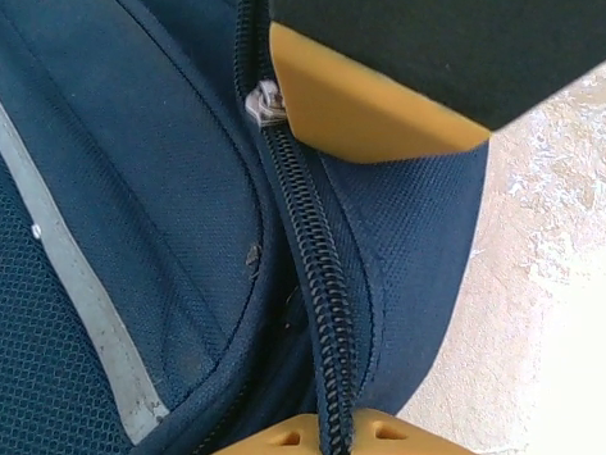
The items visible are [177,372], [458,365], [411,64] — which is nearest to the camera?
[411,64]

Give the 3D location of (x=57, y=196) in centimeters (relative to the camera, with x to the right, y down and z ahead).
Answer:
(-6.1, -0.7, 12.7)

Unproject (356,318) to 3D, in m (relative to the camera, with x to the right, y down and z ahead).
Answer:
(0.009, 0.015, 0.083)

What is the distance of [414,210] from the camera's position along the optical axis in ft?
0.317

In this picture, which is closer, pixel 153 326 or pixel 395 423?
pixel 395 423

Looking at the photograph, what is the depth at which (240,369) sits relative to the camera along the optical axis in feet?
0.327

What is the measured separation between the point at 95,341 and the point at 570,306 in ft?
0.612

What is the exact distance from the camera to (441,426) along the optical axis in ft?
0.625

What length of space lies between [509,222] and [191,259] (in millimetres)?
161

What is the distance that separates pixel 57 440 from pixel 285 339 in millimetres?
50

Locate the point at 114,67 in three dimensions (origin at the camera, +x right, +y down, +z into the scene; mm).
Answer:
(-53, -45, 146)

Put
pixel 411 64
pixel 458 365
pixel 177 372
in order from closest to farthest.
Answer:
pixel 411 64, pixel 177 372, pixel 458 365

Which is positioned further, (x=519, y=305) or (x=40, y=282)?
(x=519, y=305)

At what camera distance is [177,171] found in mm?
125

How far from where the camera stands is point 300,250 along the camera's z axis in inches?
3.47

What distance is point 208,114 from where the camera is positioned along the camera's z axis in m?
0.128

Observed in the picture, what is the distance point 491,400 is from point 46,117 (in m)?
0.184

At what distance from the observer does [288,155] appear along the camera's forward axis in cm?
10.0

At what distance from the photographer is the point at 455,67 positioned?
6.7 cm

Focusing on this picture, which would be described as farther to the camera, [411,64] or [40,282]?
[40,282]

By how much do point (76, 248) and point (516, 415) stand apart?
17.0 centimetres

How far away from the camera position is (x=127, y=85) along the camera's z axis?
0.466ft

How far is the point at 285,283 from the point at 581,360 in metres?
0.155
